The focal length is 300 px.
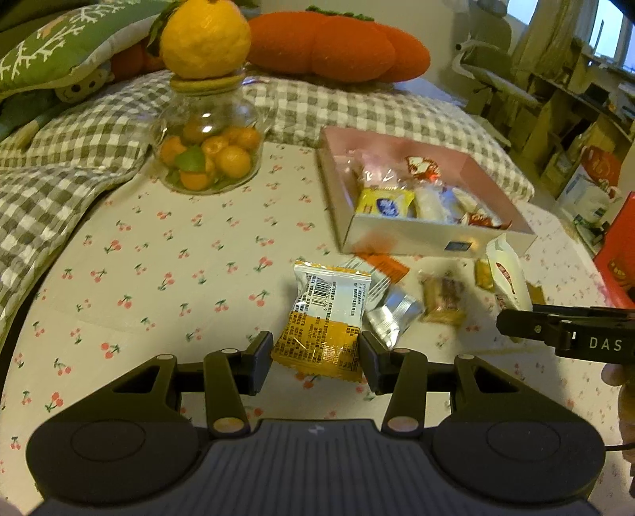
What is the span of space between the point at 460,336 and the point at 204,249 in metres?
0.240

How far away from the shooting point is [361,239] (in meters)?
0.261

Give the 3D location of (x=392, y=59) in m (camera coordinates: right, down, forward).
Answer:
(0.121, -0.327, 0.364)

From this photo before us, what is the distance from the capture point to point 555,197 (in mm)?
1378

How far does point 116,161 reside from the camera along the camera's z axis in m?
0.283

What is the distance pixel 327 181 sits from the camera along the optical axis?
12.96 inches

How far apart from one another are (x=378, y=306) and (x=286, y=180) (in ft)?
0.637

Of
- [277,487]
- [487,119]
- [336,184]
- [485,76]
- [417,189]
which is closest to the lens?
[277,487]

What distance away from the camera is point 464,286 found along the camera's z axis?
0.888 feet

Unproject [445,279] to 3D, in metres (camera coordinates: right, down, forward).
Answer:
(0.117, 0.009, 0.247)

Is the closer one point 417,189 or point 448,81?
point 417,189

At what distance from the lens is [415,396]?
7.0 cm

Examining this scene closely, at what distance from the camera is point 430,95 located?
1.808 ft

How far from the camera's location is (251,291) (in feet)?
0.769

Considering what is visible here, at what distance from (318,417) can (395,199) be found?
0.756ft

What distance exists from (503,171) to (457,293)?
35.2 cm

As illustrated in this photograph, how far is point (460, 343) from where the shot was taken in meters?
0.226

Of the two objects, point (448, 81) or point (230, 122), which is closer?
point (230, 122)

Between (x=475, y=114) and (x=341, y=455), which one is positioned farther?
(x=475, y=114)

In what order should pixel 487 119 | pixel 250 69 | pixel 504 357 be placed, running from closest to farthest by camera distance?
1. pixel 504 357
2. pixel 250 69
3. pixel 487 119

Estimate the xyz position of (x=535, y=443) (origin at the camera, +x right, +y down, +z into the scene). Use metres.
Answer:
(0.048, 0.038, 0.042)

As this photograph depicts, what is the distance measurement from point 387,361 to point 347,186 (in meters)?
0.279

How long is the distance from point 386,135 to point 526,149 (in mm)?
2156
